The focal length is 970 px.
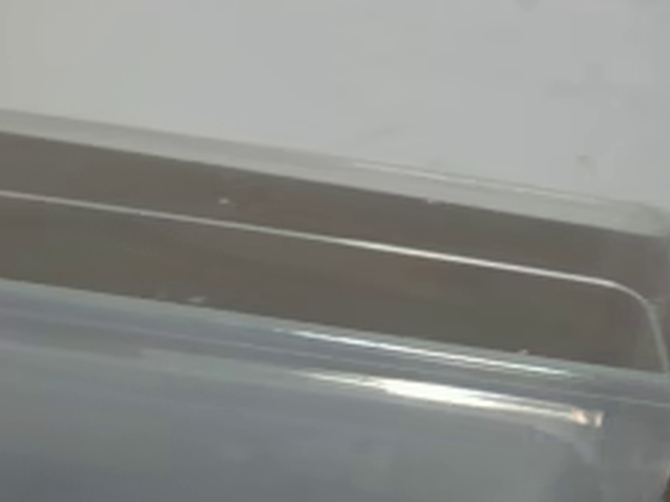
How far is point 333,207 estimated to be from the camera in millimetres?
395

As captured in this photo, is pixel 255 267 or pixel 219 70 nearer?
pixel 255 267

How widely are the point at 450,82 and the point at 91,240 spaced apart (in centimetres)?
26.3

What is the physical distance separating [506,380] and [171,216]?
0.595 ft

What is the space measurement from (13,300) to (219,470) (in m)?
0.08

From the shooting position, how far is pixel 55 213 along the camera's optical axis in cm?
40.8

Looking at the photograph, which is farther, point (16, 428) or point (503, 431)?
point (16, 428)

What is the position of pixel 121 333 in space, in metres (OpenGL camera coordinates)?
(-0.060, -0.024, -0.285)

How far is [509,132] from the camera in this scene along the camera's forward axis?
59.4 cm

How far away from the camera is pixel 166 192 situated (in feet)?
1.32

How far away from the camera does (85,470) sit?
320mm

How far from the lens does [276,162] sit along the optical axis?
39.7 centimetres

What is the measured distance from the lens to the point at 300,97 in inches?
24.01

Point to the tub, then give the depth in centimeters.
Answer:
(189, 375), 29.2 centimeters

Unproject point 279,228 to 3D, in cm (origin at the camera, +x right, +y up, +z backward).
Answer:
(-2.1, 0.8, -40.1)

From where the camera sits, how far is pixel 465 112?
0.59 metres

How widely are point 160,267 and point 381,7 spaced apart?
0.24m

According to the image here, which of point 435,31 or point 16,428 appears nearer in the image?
point 16,428
